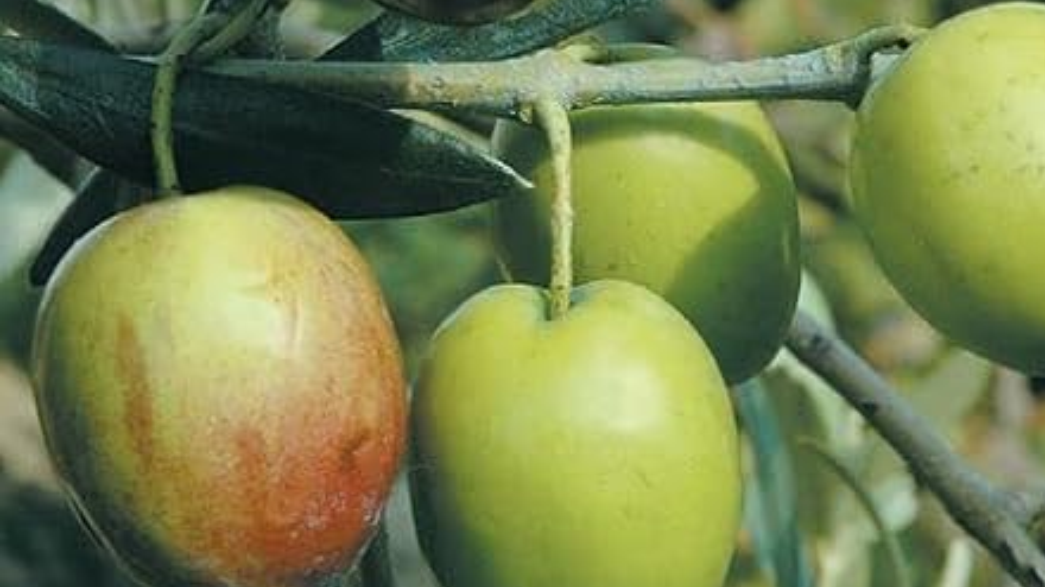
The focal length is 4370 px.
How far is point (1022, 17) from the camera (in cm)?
30.5
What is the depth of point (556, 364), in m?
0.29
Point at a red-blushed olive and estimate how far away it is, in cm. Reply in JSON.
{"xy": [224, 398], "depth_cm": 28.1}
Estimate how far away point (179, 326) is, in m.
0.28
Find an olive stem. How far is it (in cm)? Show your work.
Location: (559, 200)
Opposite edges: (552, 96), (564, 314)
Size in pixels = √((564 − 552)² + (314 − 96)²) = 218 px
True size ≈ 1.5 cm
Distance from the camera = focal length × true size / size in pixels = 4370 × 1.5 / 218 = 30.1 cm
